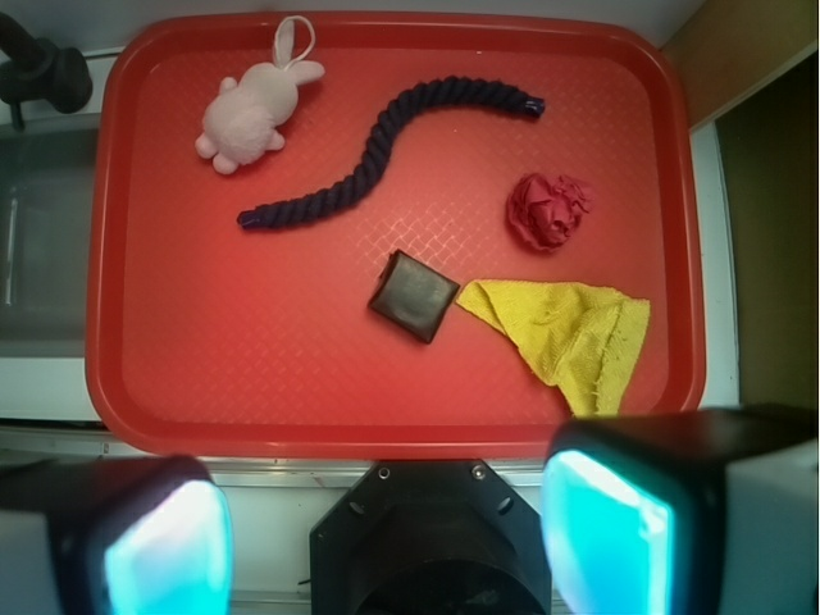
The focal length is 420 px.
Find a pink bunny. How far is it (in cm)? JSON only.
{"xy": [249, 115], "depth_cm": 25.8}
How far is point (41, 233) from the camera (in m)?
0.27
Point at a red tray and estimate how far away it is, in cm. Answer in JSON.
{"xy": [114, 332], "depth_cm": 25.9}
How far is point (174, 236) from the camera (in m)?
0.27
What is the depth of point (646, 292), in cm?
28.3
